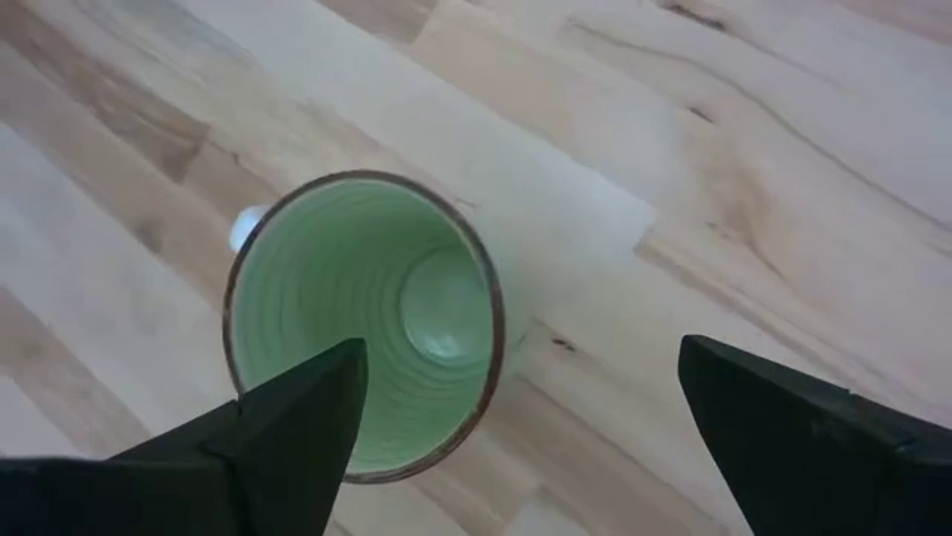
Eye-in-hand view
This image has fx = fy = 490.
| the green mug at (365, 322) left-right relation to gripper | left |
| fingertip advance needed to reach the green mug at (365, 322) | 9cm |
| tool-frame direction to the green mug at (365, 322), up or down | down |
